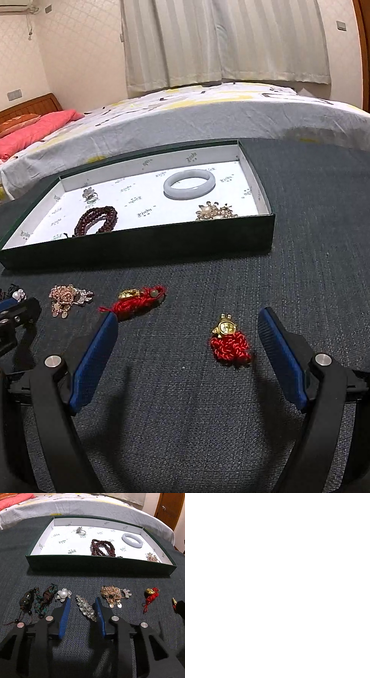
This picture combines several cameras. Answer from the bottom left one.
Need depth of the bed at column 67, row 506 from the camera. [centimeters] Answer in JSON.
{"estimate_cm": 43.2}

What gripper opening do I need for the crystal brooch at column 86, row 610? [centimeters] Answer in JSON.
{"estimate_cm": 1.4}

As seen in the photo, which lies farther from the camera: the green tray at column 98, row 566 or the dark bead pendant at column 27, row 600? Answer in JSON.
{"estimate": "green tray"}

